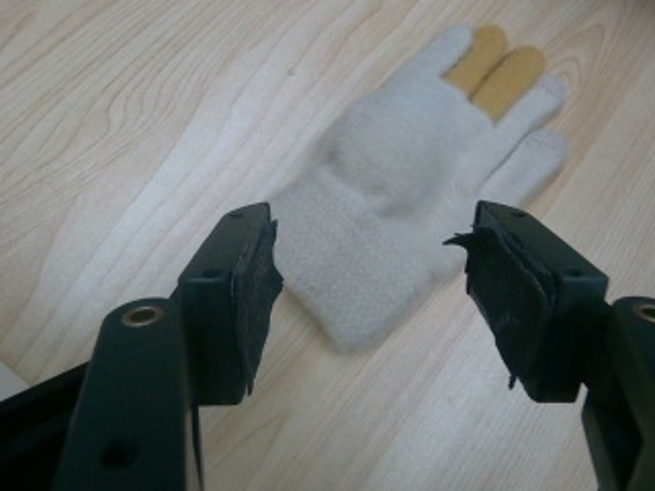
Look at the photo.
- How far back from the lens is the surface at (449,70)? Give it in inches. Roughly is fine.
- 9 inches
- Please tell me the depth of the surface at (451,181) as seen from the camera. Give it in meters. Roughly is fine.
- 0.21 meters
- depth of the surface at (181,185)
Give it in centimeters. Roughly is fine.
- 21 centimeters
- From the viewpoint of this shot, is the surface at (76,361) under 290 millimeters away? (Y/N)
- Y
